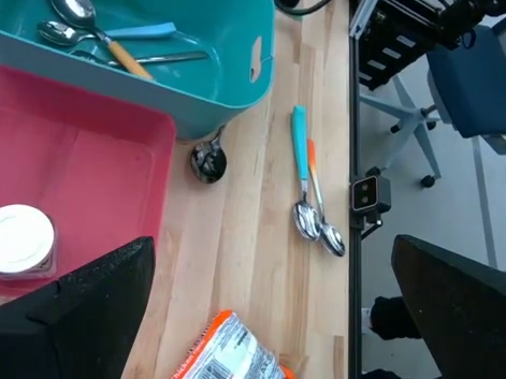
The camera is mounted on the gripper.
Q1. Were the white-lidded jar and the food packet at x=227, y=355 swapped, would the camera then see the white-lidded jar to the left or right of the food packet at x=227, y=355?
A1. right

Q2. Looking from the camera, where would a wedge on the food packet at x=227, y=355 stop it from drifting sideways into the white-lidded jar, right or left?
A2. left

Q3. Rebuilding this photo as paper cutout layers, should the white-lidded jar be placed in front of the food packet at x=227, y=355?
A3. yes

